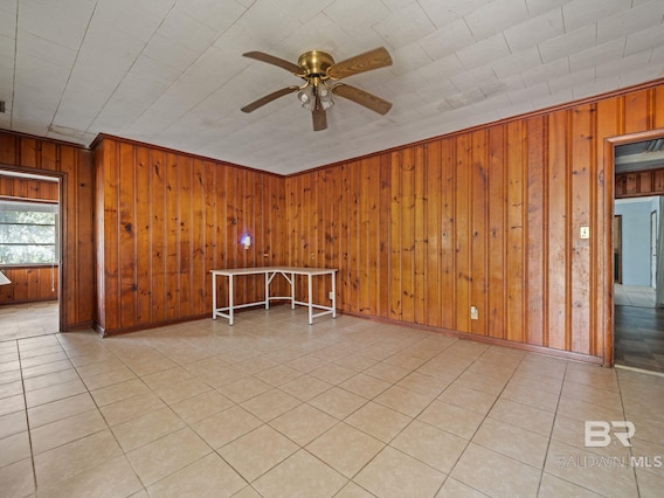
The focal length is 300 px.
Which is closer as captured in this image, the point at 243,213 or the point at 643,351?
the point at 643,351

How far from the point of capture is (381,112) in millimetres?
2450

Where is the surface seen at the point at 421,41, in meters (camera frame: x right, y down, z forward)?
(0.62, -1.44, 2.09)

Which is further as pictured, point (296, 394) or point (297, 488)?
point (296, 394)

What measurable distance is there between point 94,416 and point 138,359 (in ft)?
3.60

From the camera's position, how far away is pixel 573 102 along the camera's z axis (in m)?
2.99

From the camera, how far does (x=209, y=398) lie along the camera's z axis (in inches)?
88.9

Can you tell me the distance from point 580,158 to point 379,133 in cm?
210

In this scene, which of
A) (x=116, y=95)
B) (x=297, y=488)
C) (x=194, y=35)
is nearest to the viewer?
(x=297, y=488)

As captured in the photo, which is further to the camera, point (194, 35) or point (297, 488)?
point (194, 35)

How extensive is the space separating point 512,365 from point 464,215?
174 cm

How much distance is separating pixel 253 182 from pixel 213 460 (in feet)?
15.2

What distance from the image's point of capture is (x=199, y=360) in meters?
3.01

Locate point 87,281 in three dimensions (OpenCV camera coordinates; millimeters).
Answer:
(-3471, 454, 4185)

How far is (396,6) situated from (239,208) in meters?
4.12

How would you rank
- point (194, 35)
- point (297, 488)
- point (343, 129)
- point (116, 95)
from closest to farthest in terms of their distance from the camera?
point (297, 488) → point (194, 35) → point (116, 95) → point (343, 129)

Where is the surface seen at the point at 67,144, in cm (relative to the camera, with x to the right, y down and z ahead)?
(-364, -144, 406)

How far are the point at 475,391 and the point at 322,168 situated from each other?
4.13 metres

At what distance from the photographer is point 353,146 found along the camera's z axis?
171 inches

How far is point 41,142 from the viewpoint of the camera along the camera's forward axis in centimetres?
387

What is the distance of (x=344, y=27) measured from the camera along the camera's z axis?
1942 mm

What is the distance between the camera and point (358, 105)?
3038mm

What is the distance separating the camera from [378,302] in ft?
15.1
